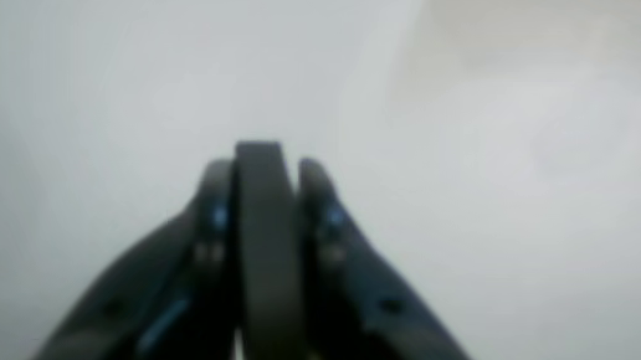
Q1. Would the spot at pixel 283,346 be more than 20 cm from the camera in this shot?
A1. no

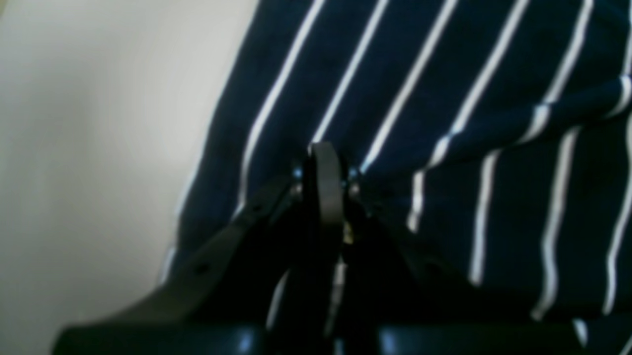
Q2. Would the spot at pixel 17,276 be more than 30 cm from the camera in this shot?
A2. no

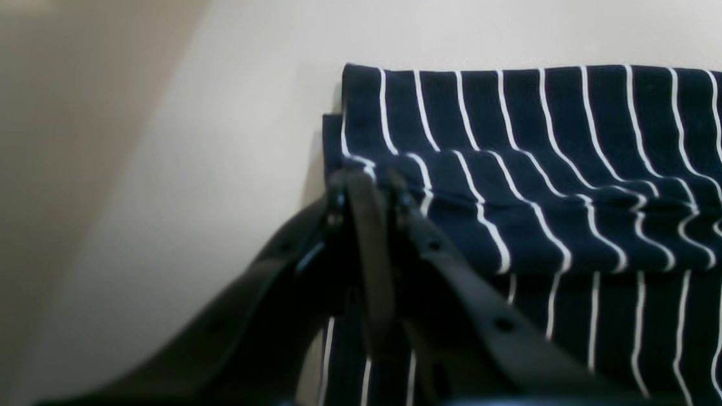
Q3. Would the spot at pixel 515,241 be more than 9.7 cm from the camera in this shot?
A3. yes

